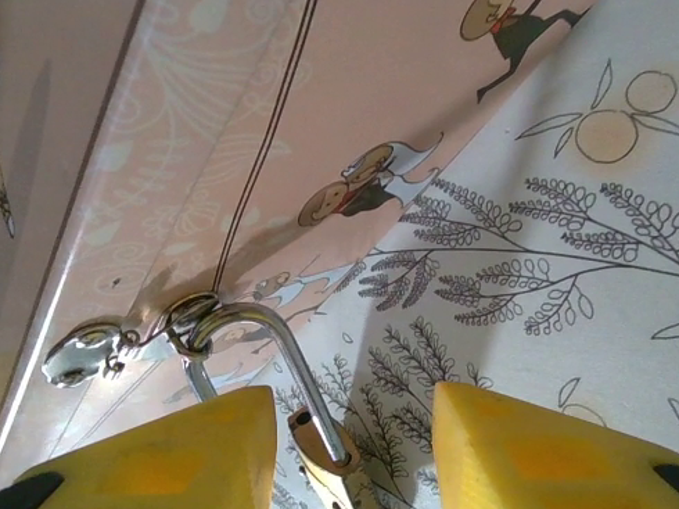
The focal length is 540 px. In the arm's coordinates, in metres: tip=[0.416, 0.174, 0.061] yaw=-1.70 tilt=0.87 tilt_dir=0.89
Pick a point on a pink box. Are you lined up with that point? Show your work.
Pink box: at (318, 54)
Spot straight below the gripper: (494, 350)
Gap right in the picture ≈ 0.011 m (measured parallel to the ground, though from here the point appears left of the landing spot)
Gap up in the picture ≈ 0.057 m
Picture right, in the arm's axes = (cos(yaw), sin(yaw)) = (cos(-1.70), sin(-1.70)) = (-0.129, -0.992)
Picture up, in the arm's axes = (-sin(yaw), cos(yaw)) = (0.992, -0.129)
Move = gap right * picture right + gap up * picture up = 0.011 * (-0.129, -0.992) + 0.057 * (0.992, -0.129) = (0.055, -0.018) m
Goal = tip + move = (0.416, 0.174) + (0.055, -0.018) = (0.471, 0.156) m
Distance to move = sqrt(0.055^2 + (-0.018)^2) = 0.058 m
Lined up (within 0.02 m)? 0.058 >= 0.02, so no
